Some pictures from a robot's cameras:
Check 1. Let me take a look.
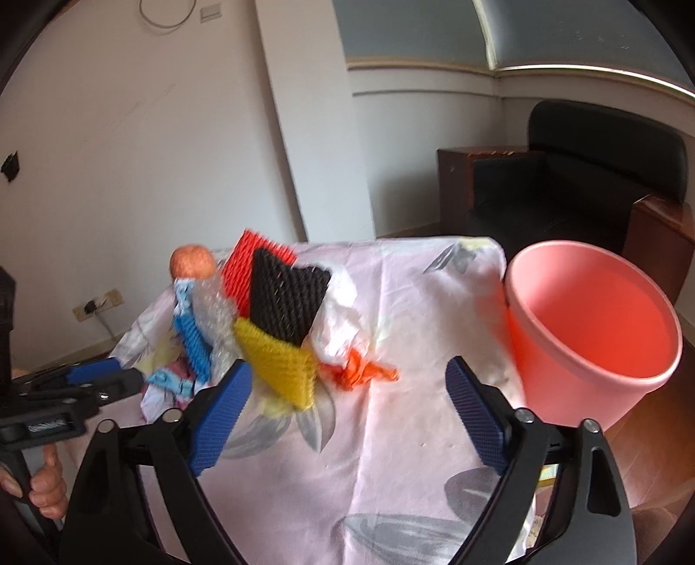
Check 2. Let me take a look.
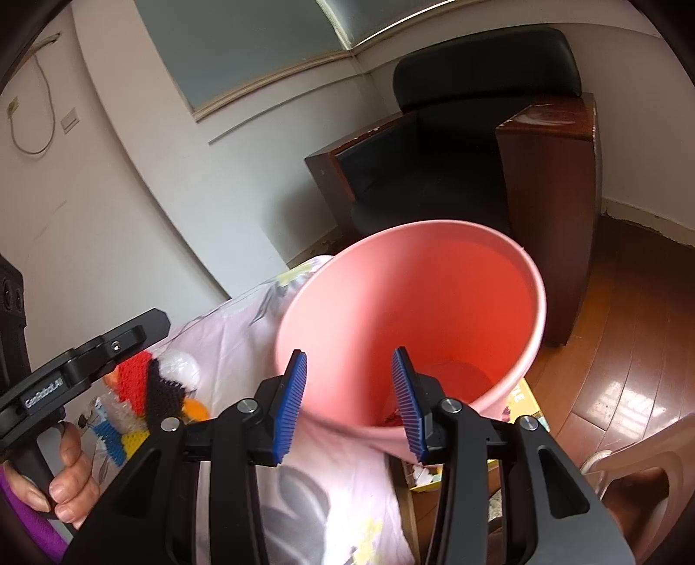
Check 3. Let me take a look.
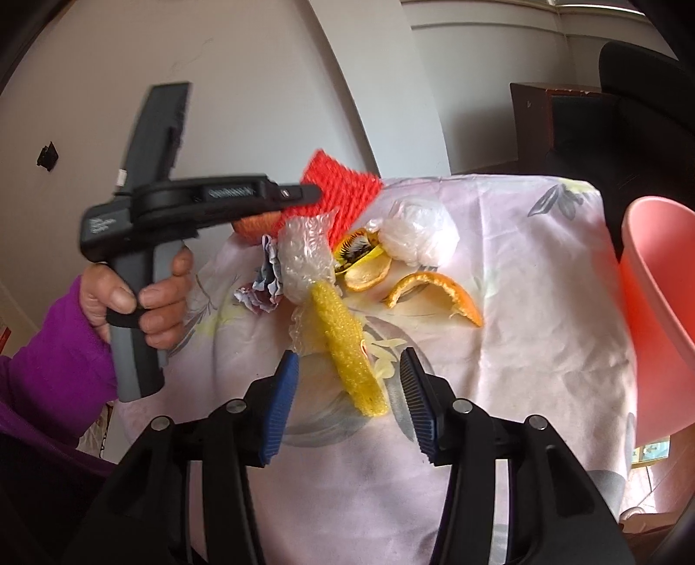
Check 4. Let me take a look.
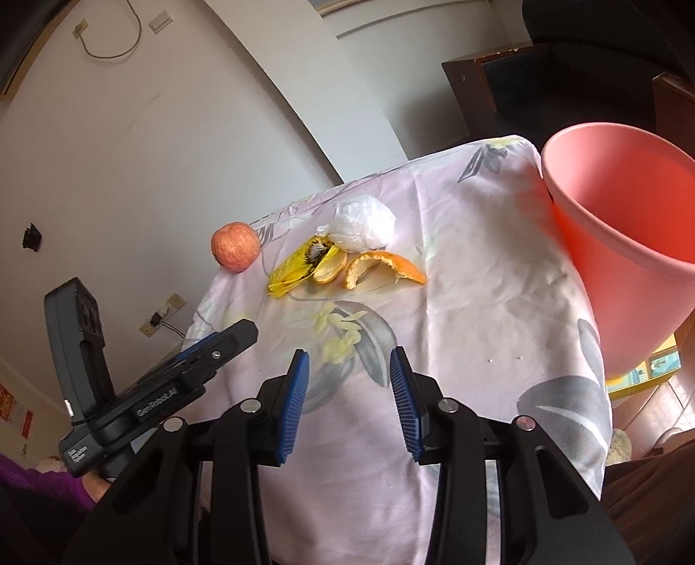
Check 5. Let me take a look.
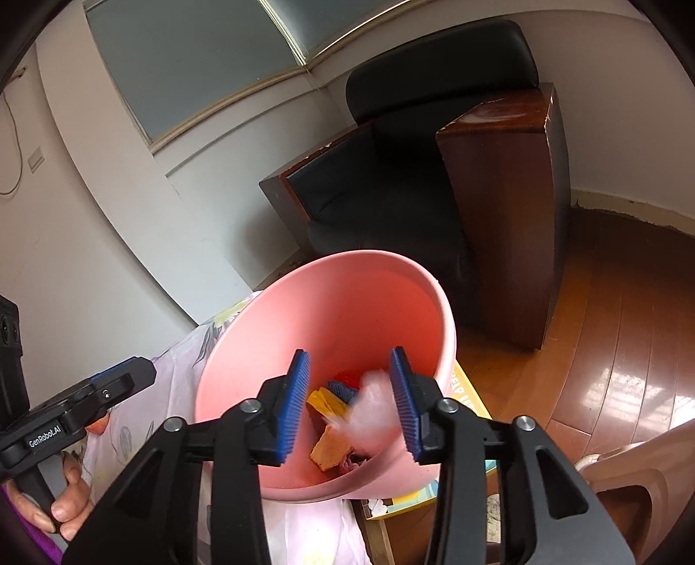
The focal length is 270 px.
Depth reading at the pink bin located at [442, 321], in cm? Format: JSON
{"value_cm": 15.1}

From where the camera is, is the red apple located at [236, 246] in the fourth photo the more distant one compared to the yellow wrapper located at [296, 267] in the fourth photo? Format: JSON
{"value": true}

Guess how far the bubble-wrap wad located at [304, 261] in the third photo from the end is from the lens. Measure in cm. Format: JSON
{"value_cm": 17.7}

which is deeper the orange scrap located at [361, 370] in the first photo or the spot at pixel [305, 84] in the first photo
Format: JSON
{"value": "spot at pixel [305, 84] in the first photo"}

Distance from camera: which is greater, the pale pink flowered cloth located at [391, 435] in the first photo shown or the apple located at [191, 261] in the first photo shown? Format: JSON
{"value": "apple"}

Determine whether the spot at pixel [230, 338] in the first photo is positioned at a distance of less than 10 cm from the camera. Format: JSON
{"value": false}

